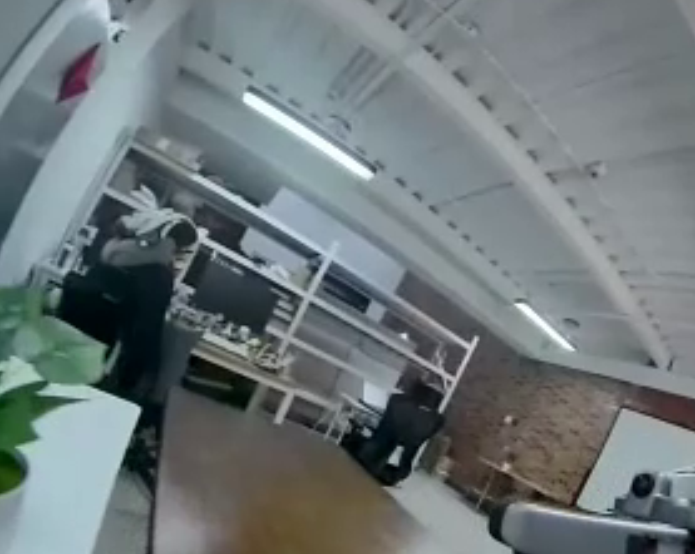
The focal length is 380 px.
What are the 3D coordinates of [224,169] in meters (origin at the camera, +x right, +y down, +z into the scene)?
(-1.402, -1.270, 4.550)

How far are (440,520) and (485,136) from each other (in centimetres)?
345.2

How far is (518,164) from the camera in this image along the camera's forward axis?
103.31 inches

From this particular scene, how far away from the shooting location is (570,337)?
14.615 ft

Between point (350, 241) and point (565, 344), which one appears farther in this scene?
point (350, 241)

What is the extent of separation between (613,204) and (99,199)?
12.636ft

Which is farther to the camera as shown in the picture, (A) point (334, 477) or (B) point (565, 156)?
(B) point (565, 156)

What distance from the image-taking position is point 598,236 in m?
2.888

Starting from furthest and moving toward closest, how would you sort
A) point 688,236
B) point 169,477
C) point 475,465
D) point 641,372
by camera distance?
1. point 475,465
2. point 641,372
3. point 688,236
4. point 169,477

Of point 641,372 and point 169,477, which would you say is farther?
point 641,372

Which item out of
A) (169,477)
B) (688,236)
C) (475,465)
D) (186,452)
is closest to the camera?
(169,477)

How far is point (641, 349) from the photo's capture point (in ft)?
12.408

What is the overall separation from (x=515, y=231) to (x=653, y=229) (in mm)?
1393

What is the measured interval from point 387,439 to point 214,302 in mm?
1675

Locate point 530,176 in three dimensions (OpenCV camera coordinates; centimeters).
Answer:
(128.4, -78.9, 266.7)

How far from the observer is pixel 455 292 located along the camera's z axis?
15.281 ft

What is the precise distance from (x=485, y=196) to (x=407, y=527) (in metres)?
3.239

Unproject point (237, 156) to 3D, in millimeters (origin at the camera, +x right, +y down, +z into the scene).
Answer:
(-1154, -1291, 4176)

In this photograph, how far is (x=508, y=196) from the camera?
3.253 meters

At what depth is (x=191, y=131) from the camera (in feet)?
13.122

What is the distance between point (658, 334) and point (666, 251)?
151.3 cm

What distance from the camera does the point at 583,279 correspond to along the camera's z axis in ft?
11.769

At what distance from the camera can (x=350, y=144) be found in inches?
154.92
